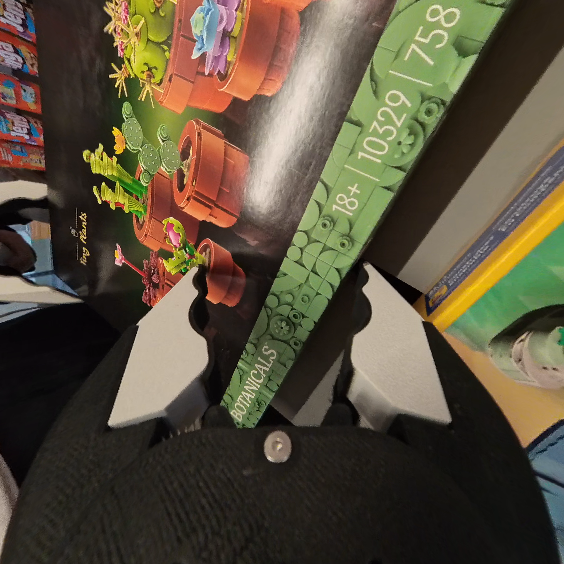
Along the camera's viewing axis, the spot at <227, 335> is one hundred fifty-seven millimetres out.
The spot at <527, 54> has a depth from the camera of one hundred eight millimetres.
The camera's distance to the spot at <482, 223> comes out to one hundred thirty millimetres.
